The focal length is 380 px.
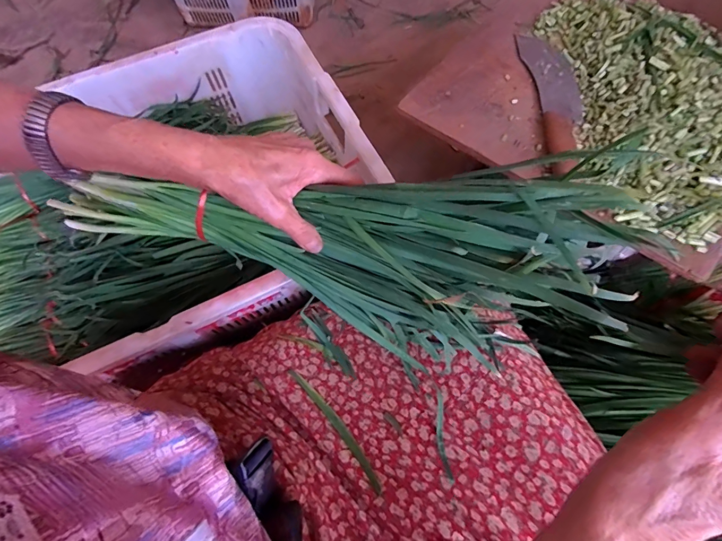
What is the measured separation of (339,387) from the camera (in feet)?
1.435

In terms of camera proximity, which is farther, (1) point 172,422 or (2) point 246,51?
(2) point 246,51

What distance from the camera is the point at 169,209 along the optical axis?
33.1 cm

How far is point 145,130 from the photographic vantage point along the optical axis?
0.258 metres

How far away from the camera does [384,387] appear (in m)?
0.423

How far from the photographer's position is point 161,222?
0.342m

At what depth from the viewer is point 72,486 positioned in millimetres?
172

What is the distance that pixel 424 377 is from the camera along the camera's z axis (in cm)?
42.5

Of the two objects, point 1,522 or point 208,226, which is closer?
point 1,522

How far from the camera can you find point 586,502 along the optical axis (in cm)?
18.4

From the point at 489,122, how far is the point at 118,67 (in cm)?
59.0

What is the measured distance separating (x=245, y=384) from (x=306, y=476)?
13.1 cm

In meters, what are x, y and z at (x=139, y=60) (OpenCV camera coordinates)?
(-0.361, -0.343, 0.617)

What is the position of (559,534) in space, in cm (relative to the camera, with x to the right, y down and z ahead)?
(10.2, 13.6, 19.5)

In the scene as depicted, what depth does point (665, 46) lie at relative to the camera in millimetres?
517

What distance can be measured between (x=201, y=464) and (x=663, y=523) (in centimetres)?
26.1

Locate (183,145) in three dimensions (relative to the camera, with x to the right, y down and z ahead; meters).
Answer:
(-0.121, -0.086, 0.258)

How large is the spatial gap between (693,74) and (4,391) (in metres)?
0.745

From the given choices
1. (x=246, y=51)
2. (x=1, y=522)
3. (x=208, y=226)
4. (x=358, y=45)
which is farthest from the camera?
(x=358, y=45)

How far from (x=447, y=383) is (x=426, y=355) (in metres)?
0.041

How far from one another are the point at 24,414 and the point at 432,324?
0.297 m

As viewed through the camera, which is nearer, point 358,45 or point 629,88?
point 629,88

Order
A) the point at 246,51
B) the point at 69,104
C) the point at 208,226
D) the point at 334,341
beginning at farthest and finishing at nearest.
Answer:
1. the point at 246,51
2. the point at 334,341
3. the point at 208,226
4. the point at 69,104
